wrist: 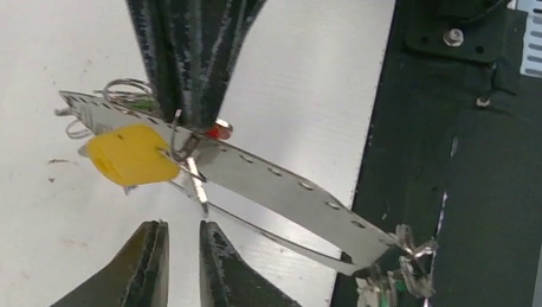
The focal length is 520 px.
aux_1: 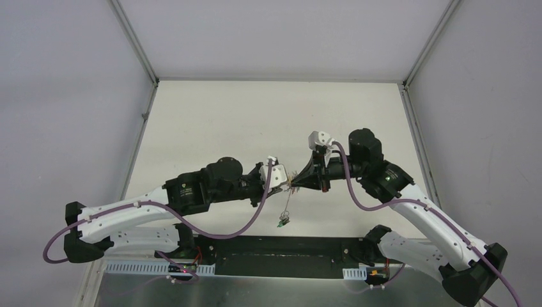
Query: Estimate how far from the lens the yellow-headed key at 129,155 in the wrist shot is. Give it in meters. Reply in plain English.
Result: The yellow-headed key at 129,155 in the wrist shot has a depth from the camera of 0.154 m.
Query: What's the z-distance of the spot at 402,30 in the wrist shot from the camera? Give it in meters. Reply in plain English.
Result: The distance between the lens and the spot at 402,30 in the wrist shot is 0.415 m.
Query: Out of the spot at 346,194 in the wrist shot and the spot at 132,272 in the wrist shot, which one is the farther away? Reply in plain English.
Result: Between the spot at 346,194 in the wrist shot and the spot at 132,272 in the wrist shot, the one lying at greater depth is the spot at 346,194 in the wrist shot.
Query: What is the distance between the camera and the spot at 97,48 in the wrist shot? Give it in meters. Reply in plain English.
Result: The spot at 97,48 in the wrist shot appears at a camera distance of 0.408 m.
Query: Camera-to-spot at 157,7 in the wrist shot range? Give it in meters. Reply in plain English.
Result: The depth of the spot at 157,7 in the wrist shot is 0.109 m.
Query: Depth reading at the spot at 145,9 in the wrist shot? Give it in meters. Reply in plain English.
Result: Looking through the camera, the spot at 145,9 in the wrist shot is about 0.109 m away.
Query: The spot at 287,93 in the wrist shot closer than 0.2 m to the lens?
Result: No.
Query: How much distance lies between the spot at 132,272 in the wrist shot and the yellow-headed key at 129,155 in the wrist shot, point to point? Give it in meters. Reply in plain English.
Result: The distance from the spot at 132,272 in the wrist shot to the yellow-headed key at 129,155 in the wrist shot is 0.063 m.
